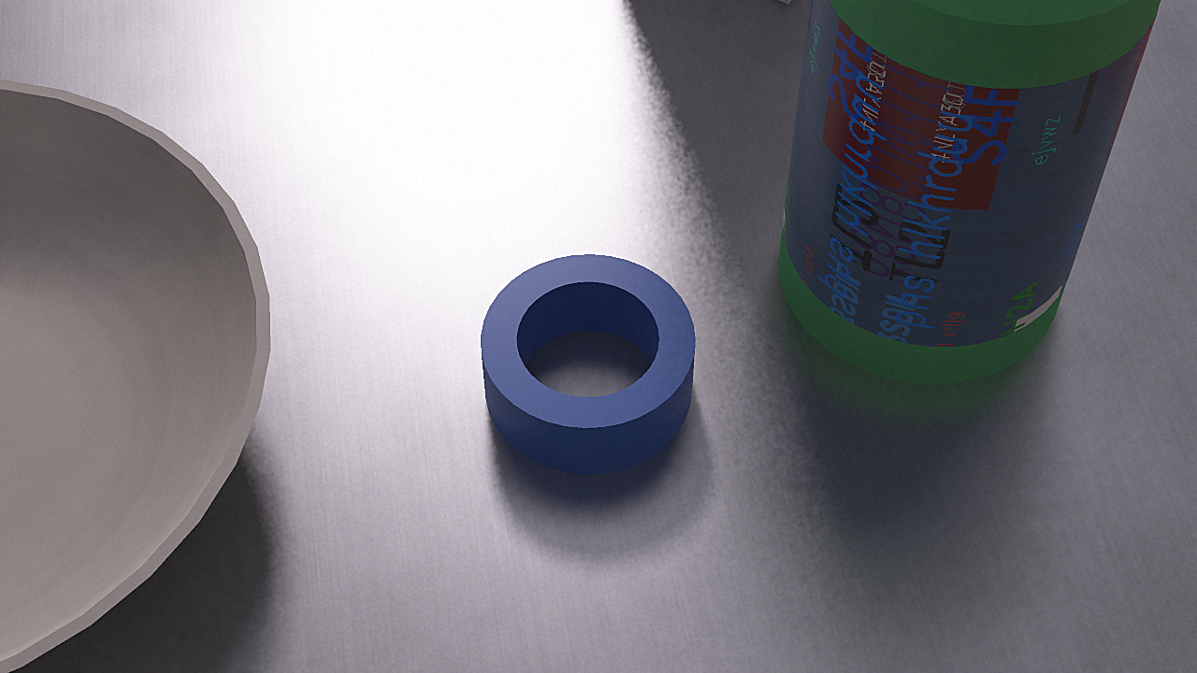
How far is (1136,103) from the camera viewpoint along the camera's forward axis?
47.4cm

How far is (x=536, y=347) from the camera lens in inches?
16.77

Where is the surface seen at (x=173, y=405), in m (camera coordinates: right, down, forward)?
(-0.095, 0.015, 0.405)

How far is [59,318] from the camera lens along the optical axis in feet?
1.404

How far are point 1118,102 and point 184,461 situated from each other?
0.686 feet

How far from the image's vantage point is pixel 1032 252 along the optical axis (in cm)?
38.7

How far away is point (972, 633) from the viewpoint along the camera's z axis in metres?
0.383

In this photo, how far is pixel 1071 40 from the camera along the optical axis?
333 millimetres

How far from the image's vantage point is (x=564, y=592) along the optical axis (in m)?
0.389

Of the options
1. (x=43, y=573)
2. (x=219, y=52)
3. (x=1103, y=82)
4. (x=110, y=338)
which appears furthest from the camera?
(x=219, y=52)

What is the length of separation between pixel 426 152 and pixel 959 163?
0.513 feet

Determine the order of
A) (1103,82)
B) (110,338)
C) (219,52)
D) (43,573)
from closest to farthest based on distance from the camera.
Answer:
(1103,82) < (43,573) < (110,338) < (219,52)

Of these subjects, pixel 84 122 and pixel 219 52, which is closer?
pixel 84 122

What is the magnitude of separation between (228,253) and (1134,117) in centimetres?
23.5

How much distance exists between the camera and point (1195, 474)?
0.406m

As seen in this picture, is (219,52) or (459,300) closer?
(459,300)

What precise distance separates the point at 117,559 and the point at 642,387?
0.385ft

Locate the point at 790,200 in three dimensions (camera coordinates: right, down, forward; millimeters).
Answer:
(44, -31, 415)

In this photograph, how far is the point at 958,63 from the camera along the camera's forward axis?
0.339 meters

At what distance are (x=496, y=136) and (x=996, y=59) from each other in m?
0.166

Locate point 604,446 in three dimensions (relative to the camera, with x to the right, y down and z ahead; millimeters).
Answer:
(1, 24, 398)

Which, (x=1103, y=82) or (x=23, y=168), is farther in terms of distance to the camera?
(x=23, y=168)

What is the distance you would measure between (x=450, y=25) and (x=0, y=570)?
19.1 cm
